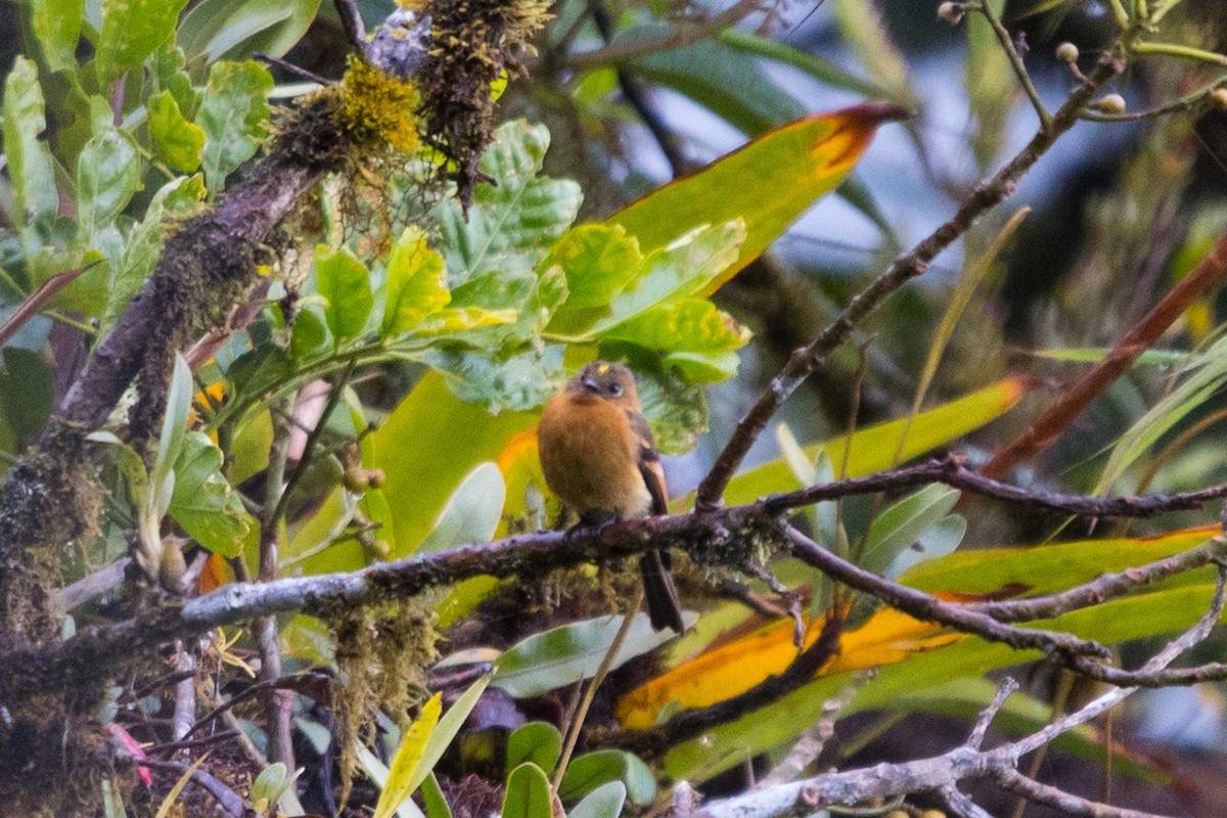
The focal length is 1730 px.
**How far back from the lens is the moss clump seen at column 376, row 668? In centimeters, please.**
72 cm

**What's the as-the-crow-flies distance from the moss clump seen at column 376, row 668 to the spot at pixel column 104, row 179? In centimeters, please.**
23 cm

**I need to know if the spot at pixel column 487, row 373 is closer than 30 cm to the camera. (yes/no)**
no

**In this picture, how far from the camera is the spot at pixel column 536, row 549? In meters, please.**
0.67 m

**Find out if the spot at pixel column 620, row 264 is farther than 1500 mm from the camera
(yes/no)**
no

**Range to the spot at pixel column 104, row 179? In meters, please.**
0.70 m

